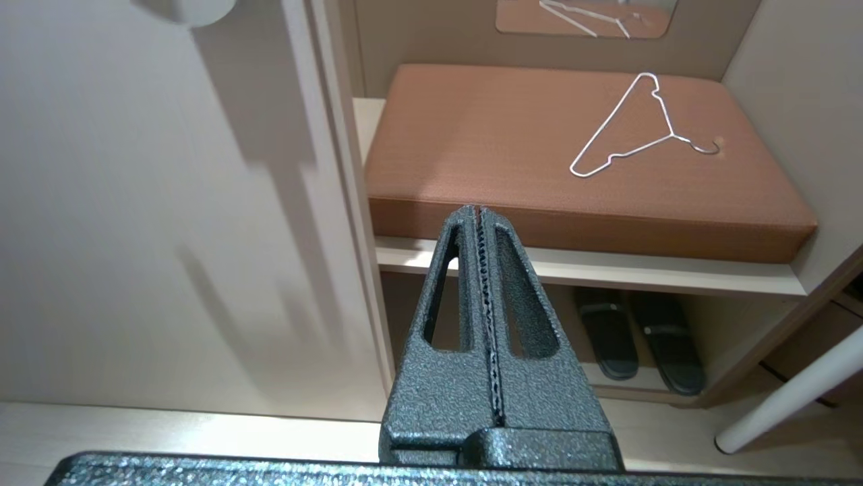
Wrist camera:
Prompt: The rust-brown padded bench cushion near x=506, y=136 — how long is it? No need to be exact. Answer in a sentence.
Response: I make the rust-brown padded bench cushion near x=506, y=136 about 68 cm.

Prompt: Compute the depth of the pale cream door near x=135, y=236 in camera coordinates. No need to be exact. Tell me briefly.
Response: About 53 cm from the camera.

